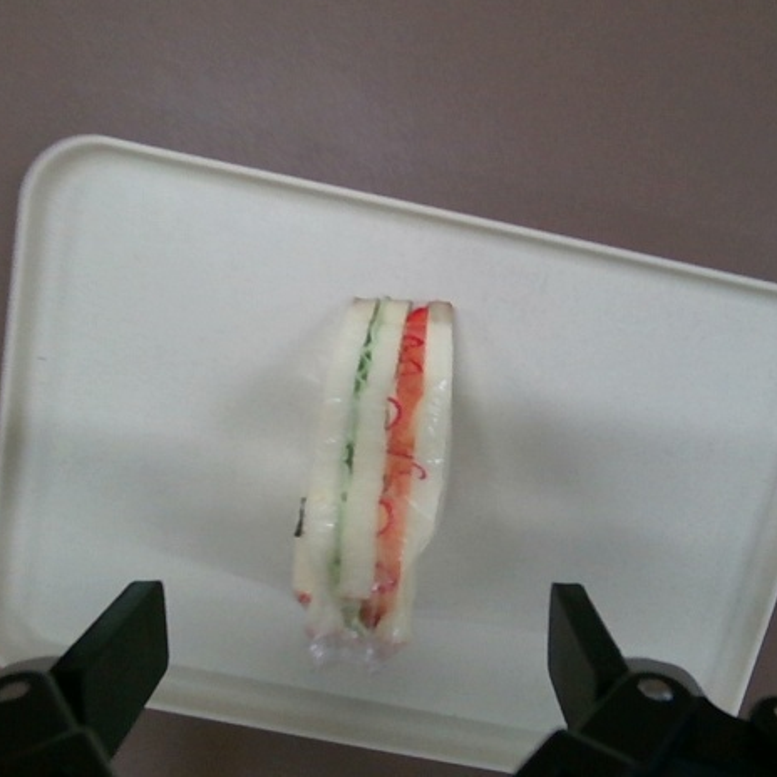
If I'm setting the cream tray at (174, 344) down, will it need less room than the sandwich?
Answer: no
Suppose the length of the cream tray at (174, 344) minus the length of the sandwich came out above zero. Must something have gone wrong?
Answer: no
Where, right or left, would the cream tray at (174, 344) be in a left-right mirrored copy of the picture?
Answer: right
